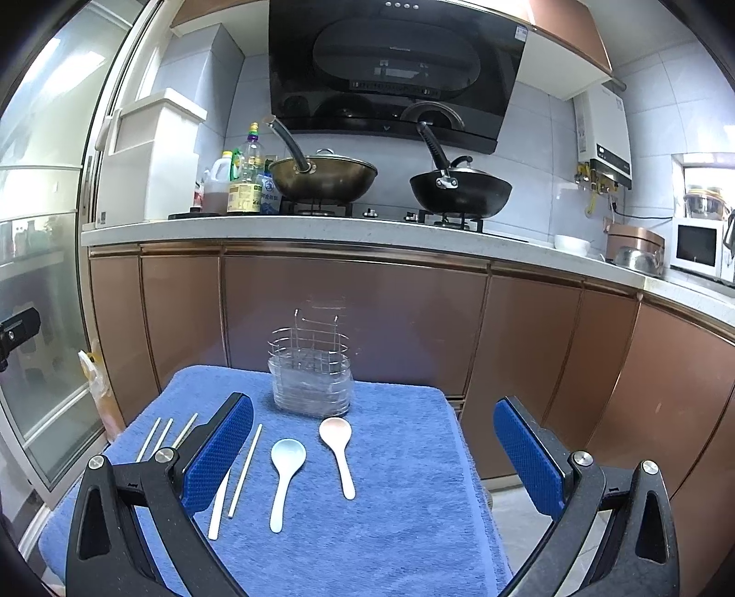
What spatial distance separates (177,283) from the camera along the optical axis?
53.4 centimetres

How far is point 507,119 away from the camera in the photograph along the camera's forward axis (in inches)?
36.60

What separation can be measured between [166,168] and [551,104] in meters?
1.595

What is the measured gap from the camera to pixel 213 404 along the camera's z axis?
0.456 meters

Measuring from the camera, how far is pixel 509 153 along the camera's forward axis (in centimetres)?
97.9

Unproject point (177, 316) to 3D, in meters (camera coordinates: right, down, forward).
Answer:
(-0.466, 0.009, 0.556)

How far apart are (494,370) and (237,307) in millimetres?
603

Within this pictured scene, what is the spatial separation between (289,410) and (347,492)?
20.4 cm

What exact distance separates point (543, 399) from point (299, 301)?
0.684 metres

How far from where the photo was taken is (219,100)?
762 millimetres

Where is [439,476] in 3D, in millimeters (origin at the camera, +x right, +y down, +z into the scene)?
(94, 235, 349)

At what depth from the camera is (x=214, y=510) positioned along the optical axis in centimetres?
24.1

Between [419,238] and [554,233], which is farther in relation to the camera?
[554,233]

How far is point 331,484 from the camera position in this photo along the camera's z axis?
1.073 ft

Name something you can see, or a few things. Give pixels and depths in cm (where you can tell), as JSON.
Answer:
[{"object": "blue towel", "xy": [404, 505], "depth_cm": 29.8}, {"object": "wire holder", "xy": [311, 381]}]

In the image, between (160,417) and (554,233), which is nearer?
(160,417)

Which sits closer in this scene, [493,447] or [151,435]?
[151,435]

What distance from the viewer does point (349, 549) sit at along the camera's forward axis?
23.0 cm
